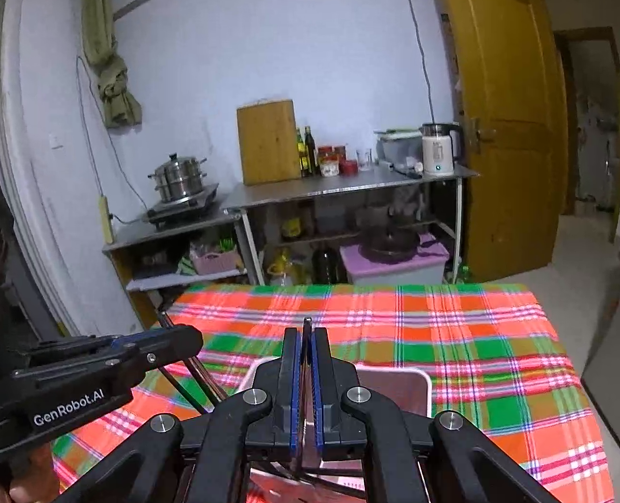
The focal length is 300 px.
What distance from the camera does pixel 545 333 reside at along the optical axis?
34.8 cm

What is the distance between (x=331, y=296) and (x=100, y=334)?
1.240m

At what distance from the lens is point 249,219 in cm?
137.1

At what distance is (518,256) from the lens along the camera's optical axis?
5.067 ft

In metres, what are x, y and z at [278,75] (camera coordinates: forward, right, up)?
(1.403, -0.165, 0.955)

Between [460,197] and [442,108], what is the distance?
0.636 metres

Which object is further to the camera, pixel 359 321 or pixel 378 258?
pixel 378 258

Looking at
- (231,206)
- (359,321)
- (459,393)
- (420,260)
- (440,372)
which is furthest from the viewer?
(420,260)

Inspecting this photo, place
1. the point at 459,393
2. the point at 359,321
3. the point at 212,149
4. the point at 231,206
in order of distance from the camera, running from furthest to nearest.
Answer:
the point at 212,149 → the point at 231,206 → the point at 359,321 → the point at 459,393

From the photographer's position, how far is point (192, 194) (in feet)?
4.326

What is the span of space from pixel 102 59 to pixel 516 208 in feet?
8.055

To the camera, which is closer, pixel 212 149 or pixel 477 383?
pixel 477 383

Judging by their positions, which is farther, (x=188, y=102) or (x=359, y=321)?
(x=188, y=102)

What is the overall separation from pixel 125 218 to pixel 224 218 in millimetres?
697

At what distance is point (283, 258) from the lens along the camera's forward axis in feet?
5.501

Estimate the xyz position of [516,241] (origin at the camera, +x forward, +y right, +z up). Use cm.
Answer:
(149.2, 125.7, 7.5)

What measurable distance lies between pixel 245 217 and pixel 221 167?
1.725 feet

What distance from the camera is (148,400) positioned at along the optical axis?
357mm

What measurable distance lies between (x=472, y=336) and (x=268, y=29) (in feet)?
5.518

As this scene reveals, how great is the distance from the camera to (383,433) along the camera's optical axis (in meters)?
0.061

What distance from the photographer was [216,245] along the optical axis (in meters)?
1.322

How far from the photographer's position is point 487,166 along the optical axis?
1.294 metres

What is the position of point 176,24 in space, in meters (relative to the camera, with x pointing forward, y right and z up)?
(1.197, -0.744, 1.314)
